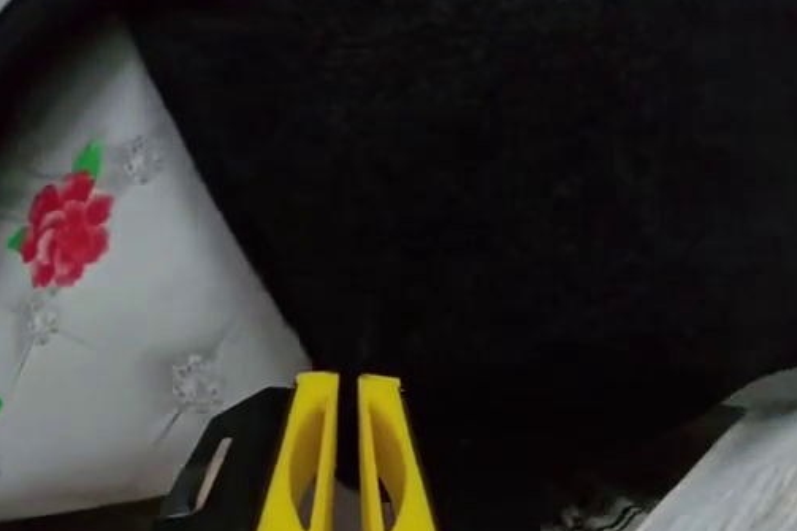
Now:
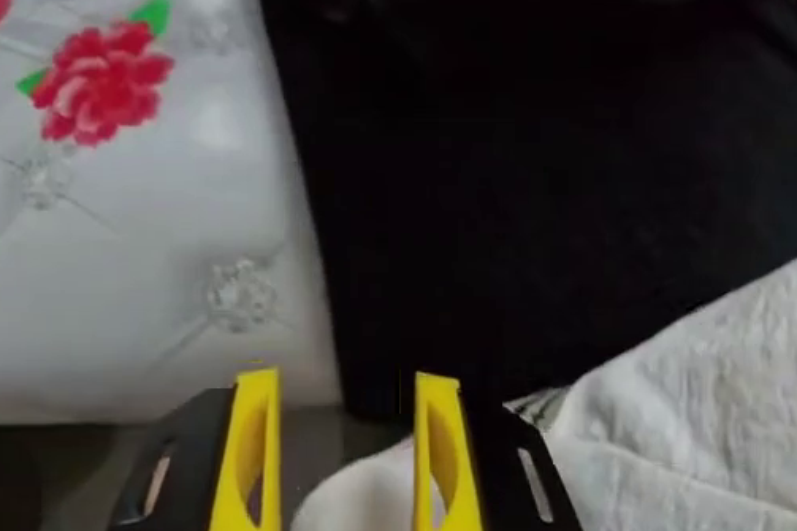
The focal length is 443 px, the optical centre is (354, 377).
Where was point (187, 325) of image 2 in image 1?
[164, 416]
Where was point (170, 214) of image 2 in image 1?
[133, 329]
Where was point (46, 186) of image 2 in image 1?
[43, 325]
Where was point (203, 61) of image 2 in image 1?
[133, 191]
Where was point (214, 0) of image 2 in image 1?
[130, 132]
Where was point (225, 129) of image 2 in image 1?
[160, 247]
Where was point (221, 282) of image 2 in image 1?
[180, 379]
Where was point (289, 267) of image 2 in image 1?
[235, 350]
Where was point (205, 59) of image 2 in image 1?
[134, 189]
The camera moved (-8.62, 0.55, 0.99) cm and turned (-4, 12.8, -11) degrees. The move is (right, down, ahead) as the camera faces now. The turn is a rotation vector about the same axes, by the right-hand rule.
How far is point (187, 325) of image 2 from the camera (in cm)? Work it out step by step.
Same point in image 1: (164, 416)
Lens distortion: too large to triangulate
Estimated depth ≈ 21.4 cm
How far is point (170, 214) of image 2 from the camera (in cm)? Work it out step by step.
Same point in image 1: (133, 329)
Lens distortion: too large to triangulate
Estimated depth ≈ 20.5 cm
